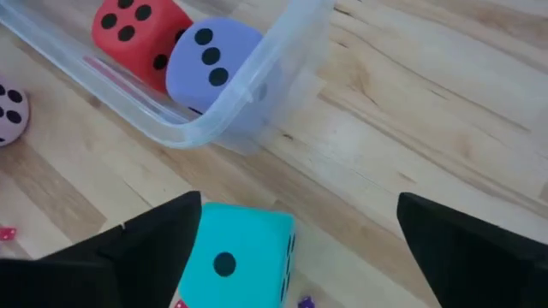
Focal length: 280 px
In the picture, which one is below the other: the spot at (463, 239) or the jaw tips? the spot at (463, 239)
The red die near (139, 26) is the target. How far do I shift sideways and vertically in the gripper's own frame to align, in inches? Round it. 5 in to the left / 3 in up
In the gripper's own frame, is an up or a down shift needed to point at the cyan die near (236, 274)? down
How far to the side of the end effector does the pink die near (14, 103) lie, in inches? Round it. 13 in to the left
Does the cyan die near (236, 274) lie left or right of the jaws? left
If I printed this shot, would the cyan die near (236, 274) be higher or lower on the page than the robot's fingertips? lower
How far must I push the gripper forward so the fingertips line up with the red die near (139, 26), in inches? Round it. ~7 in
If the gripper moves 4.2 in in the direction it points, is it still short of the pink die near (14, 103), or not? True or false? true
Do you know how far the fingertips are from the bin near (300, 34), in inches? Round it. ~4 in
